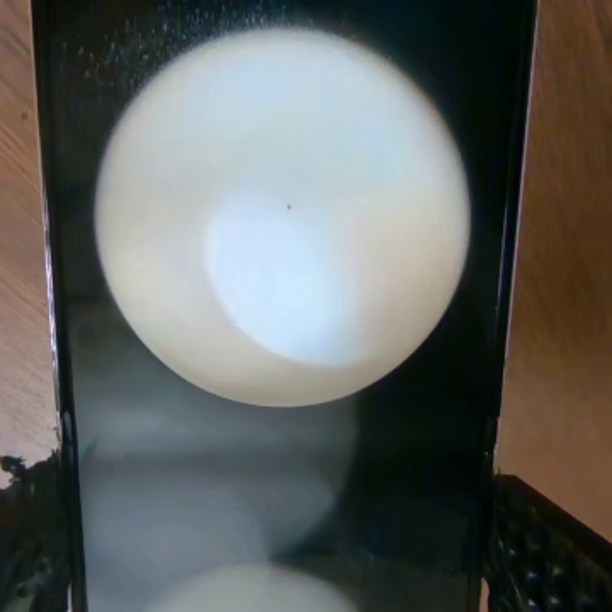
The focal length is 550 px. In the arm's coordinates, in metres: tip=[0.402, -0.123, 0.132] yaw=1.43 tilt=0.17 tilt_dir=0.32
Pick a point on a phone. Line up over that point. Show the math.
Phone: at (318, 502)
Where the gripper would land: (282, 502)
Error right in the image ≈ 0.005 m
Error up in the image ≈ 0.006 m
Image right, in the arm's axes = (cos(yaw), sin(yaw)) = (cos(1.43), sin(1.43)) = (0.140, 0.990)
Image up, in the arm's axes = (-sin(yaw), cos(yaw)) = (-0.990, 0.140)
Move = error right × image right + error up × image up = 0.005 × (0.140, 0.990) + 0.006 × (-0.990, 0.140) = (-0.005, 0.006) m
Target = tip + move = (0.402, -0.123) + (-0.005, 0.006) = (0.397, -0.117) m
Distance to move = √((-0.005)² + 0.006²) = 0.008 m
Lined up to begin with (within 0.02 m)? 0.008 < 0.02, so yes
